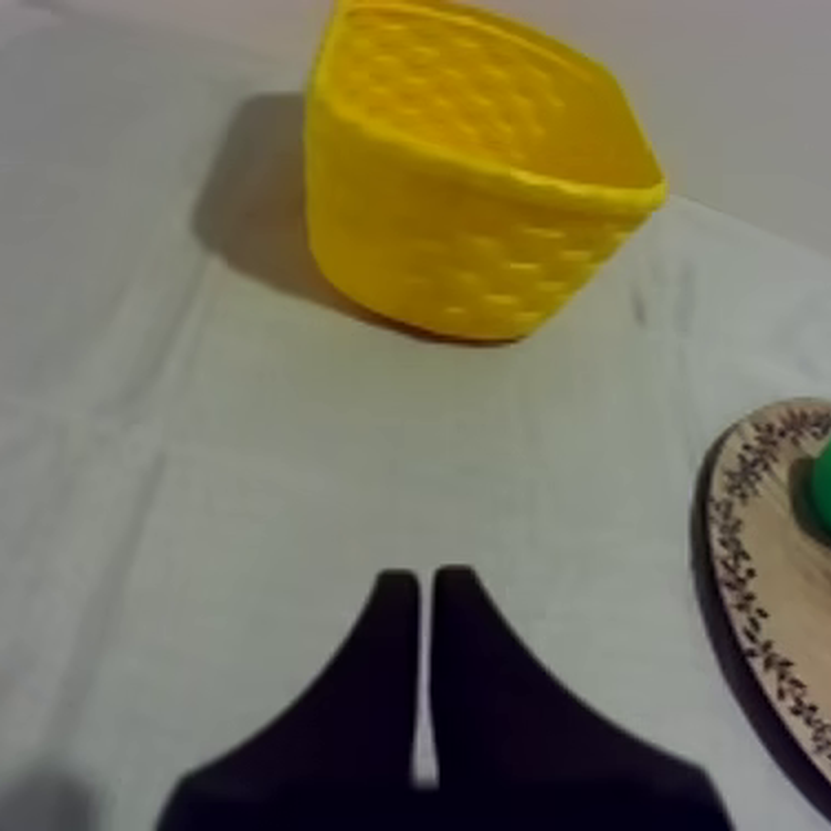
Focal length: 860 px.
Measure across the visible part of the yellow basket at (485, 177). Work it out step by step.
Physical size ≈ 16.8 cm
Edge pixels: (306, 120), (631, 229)
Size in the image = √((631 - 306)² + (229 - 120)²) = 343 px
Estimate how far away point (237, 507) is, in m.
0.35
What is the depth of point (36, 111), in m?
0.51
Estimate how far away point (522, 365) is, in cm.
46.5
